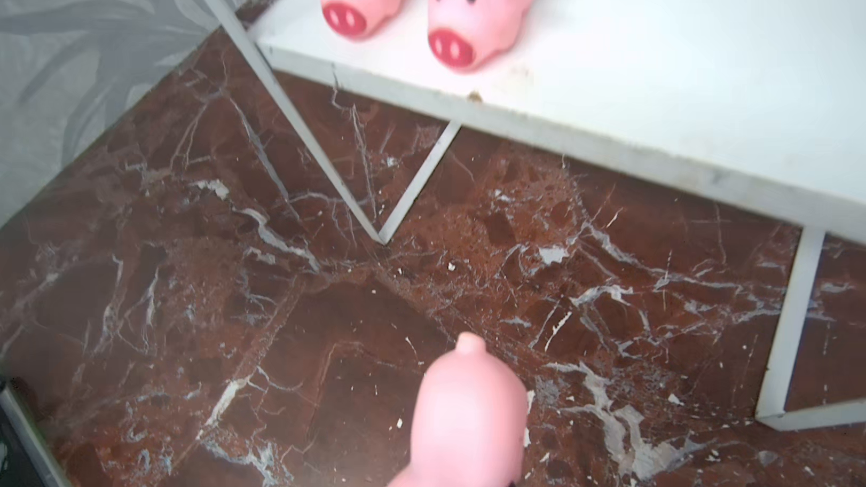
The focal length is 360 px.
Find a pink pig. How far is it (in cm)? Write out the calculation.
Location: (461, 471)
Endpoints: (412, 428), (521, 467)
Size in the image = √((521 − 412)² + (467 − 428)²) = 116 px
Actual size ≈ 2.7 cm
Depth = focal length × actual size ÷ size in the image = 360 × 2.7 ÷ 116 = 8.4 cm
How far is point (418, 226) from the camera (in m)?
0.31
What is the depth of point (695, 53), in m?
0.11
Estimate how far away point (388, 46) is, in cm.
13.9
